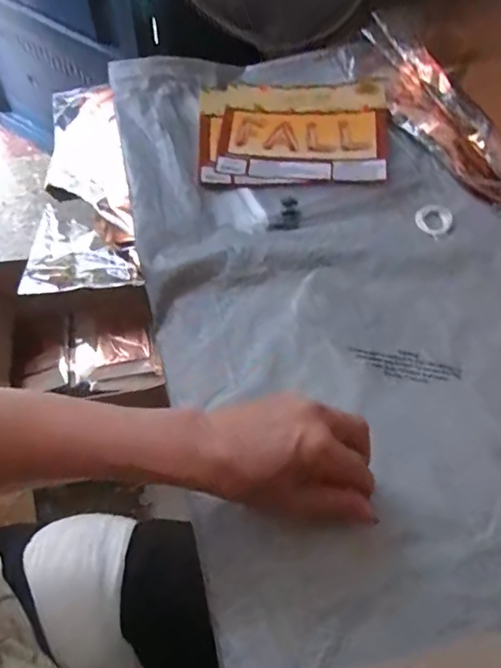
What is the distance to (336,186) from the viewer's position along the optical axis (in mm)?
572

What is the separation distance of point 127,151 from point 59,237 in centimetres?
12.3

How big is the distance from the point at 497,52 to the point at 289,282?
1.955 ft

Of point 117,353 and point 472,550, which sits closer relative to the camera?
point 472,550

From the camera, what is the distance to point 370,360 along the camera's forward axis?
462 mm

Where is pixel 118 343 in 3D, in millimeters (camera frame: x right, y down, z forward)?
(-293, 21, 1141)

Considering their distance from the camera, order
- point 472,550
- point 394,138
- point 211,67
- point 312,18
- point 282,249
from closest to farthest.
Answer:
point 472,550, point 282,249, point 394,138, point 211,67, point 312,18

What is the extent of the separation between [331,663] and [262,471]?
0.140 meters

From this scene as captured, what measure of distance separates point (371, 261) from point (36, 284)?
34.4 cm

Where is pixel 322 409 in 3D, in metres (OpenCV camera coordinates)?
(0.050, 0.052, 0.355)

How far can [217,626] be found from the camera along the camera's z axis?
1.190ft

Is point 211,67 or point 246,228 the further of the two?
point 211,67

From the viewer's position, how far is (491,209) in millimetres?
551

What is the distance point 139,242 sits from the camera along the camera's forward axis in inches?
20.49

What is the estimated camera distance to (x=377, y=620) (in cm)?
35.8

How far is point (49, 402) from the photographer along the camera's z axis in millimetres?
355

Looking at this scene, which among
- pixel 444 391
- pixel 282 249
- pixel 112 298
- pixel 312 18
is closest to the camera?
pixel 444 391

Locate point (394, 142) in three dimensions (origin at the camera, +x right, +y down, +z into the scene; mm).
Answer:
(168, -224, 601)

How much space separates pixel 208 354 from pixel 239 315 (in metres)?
0.052

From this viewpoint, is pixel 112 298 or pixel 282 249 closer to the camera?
pixel 282 249

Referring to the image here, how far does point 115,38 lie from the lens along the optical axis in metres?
1.176

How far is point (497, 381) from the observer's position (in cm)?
45.0

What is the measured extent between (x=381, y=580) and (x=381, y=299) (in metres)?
0.245
